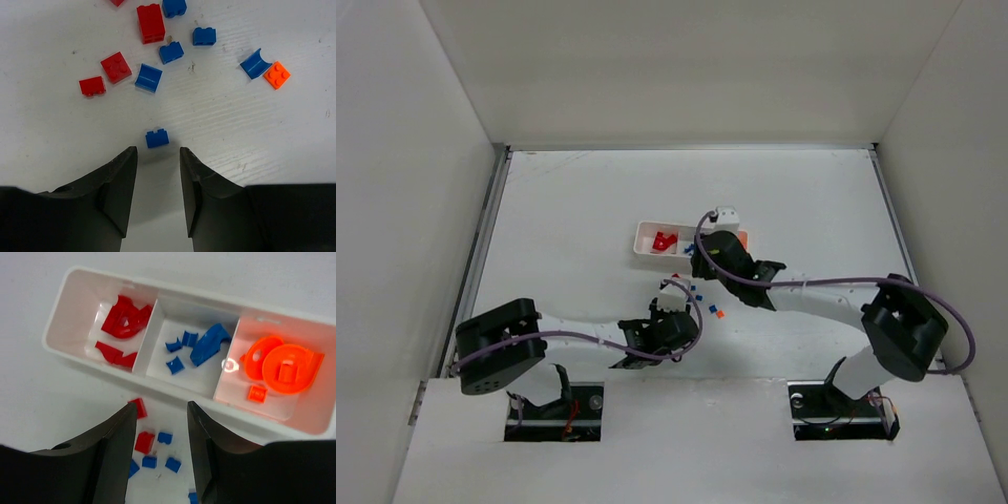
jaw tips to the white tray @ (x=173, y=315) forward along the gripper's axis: 13 centimetres
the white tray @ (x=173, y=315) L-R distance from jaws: right 1 centimetre
